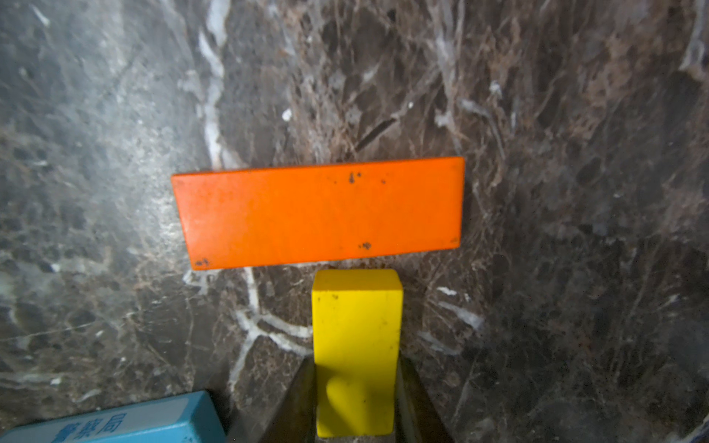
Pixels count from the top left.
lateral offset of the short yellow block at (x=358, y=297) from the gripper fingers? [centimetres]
0.2 cm right

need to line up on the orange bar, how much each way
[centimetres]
1.6 cm left, 5.7 cm up

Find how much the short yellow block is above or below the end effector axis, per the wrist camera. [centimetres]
3.3 cm up

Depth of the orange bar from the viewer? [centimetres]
7.7 cm

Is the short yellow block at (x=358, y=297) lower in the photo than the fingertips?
no

